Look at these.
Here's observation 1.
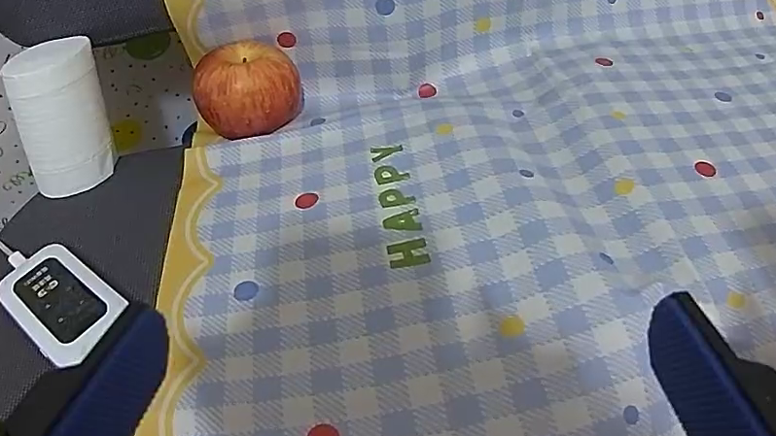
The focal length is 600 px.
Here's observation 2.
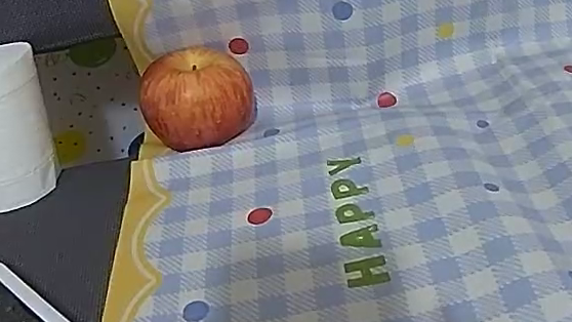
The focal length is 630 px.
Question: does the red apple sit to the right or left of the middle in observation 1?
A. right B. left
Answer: B

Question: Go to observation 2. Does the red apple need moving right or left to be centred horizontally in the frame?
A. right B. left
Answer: A

